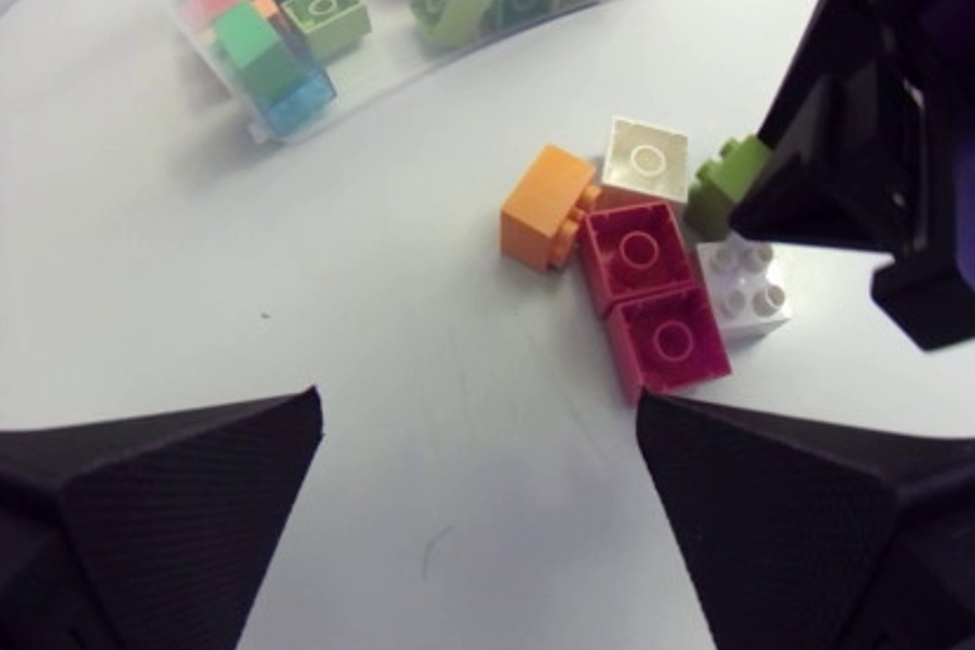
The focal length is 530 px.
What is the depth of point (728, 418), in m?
0.076
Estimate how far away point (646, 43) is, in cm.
23.7
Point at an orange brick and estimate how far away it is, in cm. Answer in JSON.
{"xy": [554, 196], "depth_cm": 16.9}
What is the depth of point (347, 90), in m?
0.210
